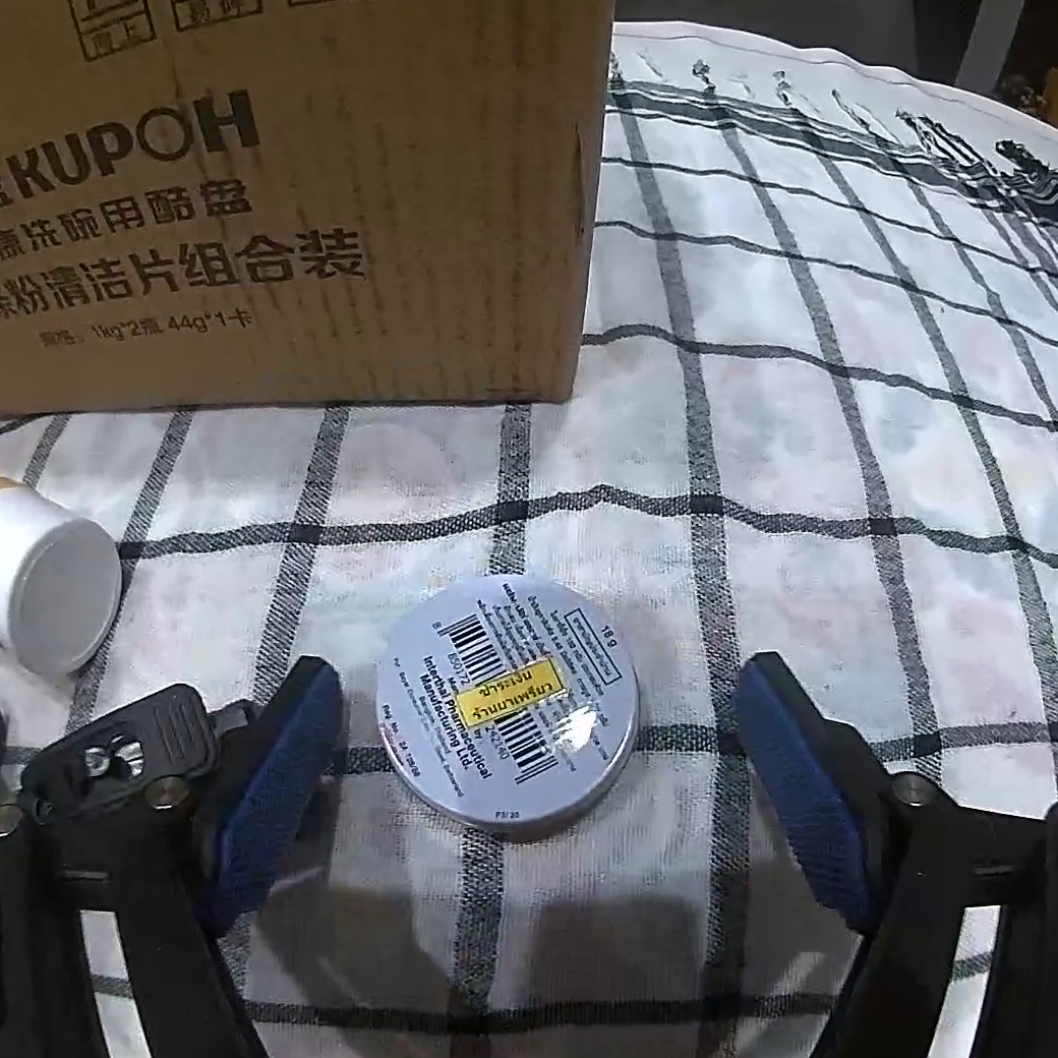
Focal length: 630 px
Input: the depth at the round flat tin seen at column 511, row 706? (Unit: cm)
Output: Roughly 10.8 cm.
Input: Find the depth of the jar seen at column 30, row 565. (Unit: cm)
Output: Roughly 10.1 cm.
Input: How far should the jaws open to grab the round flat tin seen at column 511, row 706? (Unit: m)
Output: Roughly 0.047 m.
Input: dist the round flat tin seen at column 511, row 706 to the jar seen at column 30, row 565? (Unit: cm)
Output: Roughly 10.6 cm.
